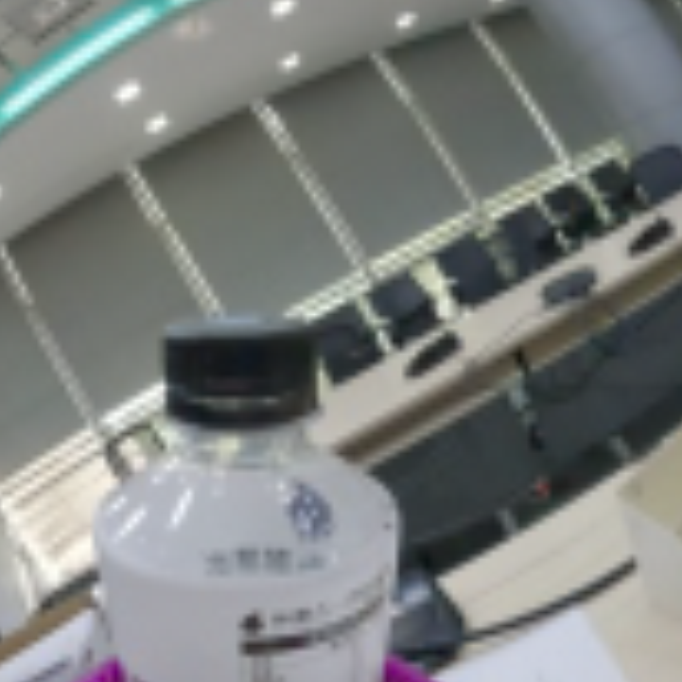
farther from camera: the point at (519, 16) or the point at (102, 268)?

the point at (519, 16)

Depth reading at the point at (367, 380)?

about 232 cm

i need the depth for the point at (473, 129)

about 570 cm

